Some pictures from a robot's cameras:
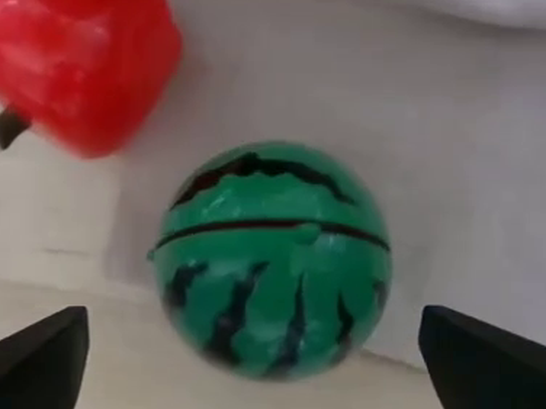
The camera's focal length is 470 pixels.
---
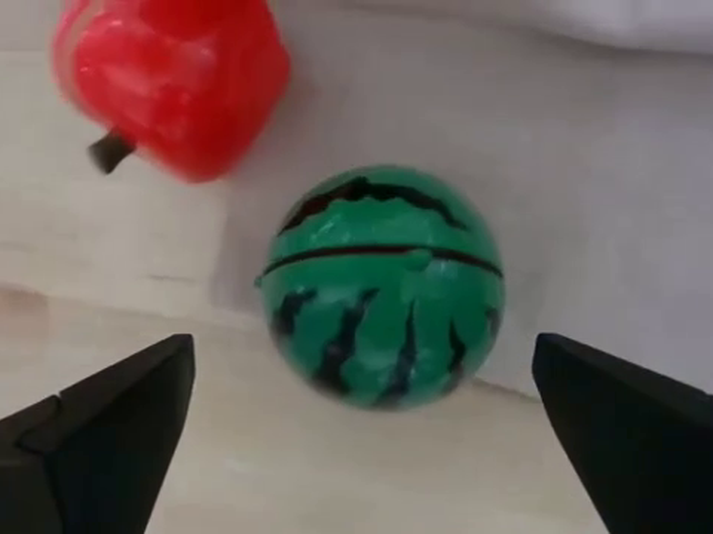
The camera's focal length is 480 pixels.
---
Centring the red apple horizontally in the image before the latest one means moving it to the right.
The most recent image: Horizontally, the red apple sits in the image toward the left.
